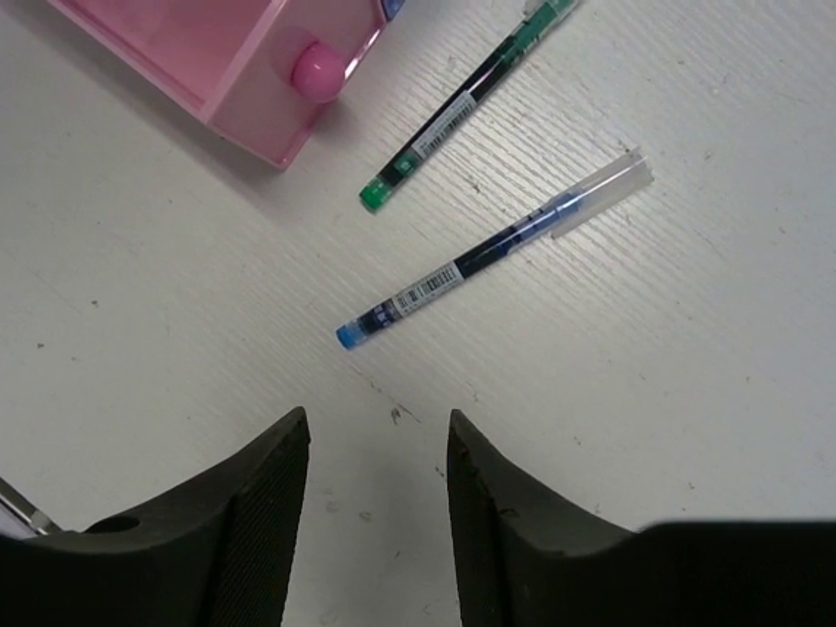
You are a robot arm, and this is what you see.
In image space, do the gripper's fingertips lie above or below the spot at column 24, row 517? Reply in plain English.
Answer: The gripper's fingertips appear above the spot at column 24, row 517 in the picture.
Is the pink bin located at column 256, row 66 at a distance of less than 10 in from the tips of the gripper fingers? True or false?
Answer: True.
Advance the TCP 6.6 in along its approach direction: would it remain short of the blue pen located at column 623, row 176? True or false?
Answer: False.
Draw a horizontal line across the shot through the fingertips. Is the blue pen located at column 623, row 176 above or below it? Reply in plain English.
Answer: In the shot, the blue pen located at column 623, row 176 is above the fingertips.
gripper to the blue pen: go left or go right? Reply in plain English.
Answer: Easy: right.
